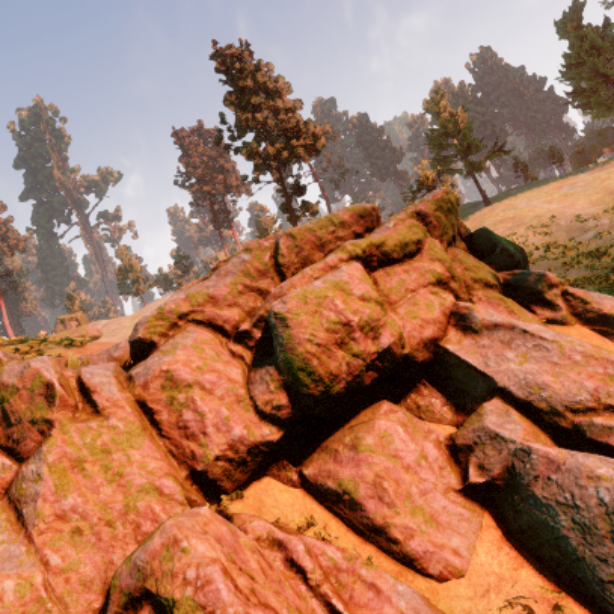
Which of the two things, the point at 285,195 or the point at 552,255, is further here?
the point at 285,195

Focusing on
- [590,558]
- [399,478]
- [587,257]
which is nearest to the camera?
[590,558]

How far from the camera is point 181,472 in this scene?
21.1 ft

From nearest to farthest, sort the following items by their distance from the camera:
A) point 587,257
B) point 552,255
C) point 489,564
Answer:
1. point 489,564
2. point 587,257
3. point 552,255

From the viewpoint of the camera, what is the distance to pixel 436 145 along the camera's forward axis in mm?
51540

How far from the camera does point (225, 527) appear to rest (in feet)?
17.0

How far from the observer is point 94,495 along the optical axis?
5824 mm

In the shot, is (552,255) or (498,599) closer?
(498,599)

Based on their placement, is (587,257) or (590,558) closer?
(590,558)

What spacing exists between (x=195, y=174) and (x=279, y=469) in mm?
64947

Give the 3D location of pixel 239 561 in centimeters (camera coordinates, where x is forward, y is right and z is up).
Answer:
(487, -68, -241)

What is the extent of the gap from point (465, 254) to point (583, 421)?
4354 mm

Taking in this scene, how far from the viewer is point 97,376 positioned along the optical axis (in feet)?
22.8

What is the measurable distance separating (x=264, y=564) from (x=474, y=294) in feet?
20.9

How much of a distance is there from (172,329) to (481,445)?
475cm

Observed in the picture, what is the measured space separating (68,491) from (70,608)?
120 cm

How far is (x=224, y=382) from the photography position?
7.00m

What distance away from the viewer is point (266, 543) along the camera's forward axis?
5.83 m

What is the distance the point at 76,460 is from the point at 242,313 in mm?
3250

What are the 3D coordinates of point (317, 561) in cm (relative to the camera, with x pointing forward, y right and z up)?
(571, 8, -278)

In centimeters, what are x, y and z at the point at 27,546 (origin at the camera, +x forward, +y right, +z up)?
(541, -314, -265)

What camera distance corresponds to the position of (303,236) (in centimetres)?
881

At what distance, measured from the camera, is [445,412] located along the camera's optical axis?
8.10 m
